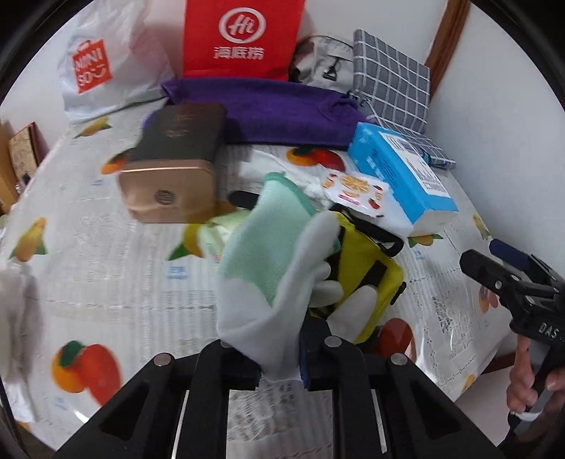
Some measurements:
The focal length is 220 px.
camera-to-spot at [426, 165] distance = 23.0 centimeters
the spot at [394, 162] vs the spot at [283, 309] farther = The spot at [394, 162]
farther from lens, the spot at [277, 308] or the spot at [169, 311] = The spot at [169, 311]
lens-to-spot at [100, 327] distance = 11.5 centimeters
camera depth of the spot at [417, 160] = 22.6 centimeters
3D dist the spot at [426, 165] to the spot at [394, 162] = 7.4 centimeters
